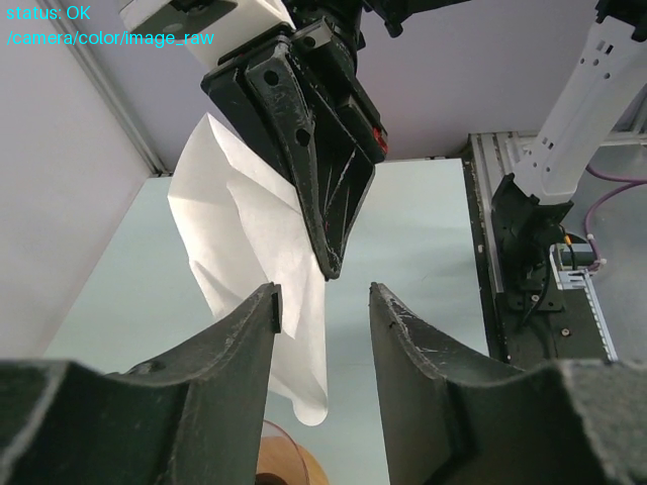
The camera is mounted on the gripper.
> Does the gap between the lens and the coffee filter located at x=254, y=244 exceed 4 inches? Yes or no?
yes
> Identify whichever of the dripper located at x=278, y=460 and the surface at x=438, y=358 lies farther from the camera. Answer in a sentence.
When the dripper located at x=278, y=460 and the surface at x=438, y=358 are compared by camera distance, the farther is the dripper located at x=278, y=460.
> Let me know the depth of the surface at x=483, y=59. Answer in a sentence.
Along the camera's viewing axis, the surface at x=483, y=59 is 27.1 inches out.
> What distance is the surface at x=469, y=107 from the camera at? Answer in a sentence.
The distance between the lens and the surface at x=469, y=107 is 30.0 inches.
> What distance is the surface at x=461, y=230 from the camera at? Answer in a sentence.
The camera sees the surface at x=461, y=230 at a depth of 26.1 inches.
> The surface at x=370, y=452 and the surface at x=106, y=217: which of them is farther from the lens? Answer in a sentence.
When the surface at x=370, y=452 and the surface at x=106, y=217 are compared by camera distance, the farther is the surface at x=106, y=217.
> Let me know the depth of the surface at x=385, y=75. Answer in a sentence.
The camera sees the surface at x=385, y=75 at a depth of 28.7 inches.
